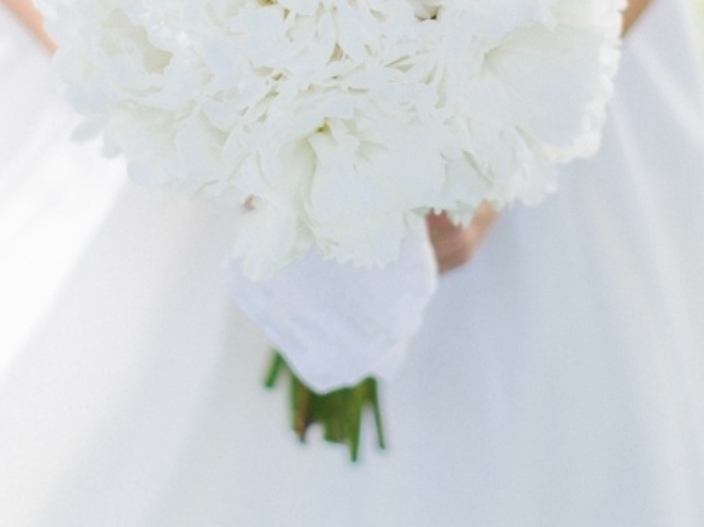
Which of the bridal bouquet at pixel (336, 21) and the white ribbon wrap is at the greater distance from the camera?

the white ribbon wrap

